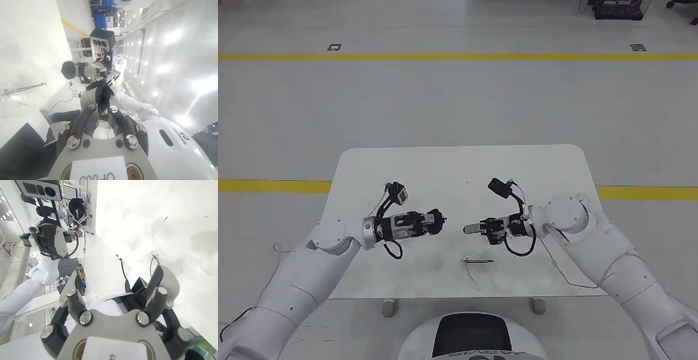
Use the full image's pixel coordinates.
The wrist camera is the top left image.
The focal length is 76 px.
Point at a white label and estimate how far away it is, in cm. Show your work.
Position in the image: (98, 167)
Opposite edges: (71, 168), (126, 168)
Span in pixels = 126 − 71 = 55 px
Physical span ≈ 3.2 cm
Distance = focal length × physical span ÷ span in pixels = 76 × 3.2 ÷ 55 = 4.4 cm
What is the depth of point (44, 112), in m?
1.072
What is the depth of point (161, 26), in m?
4.256
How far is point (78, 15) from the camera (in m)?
2.599
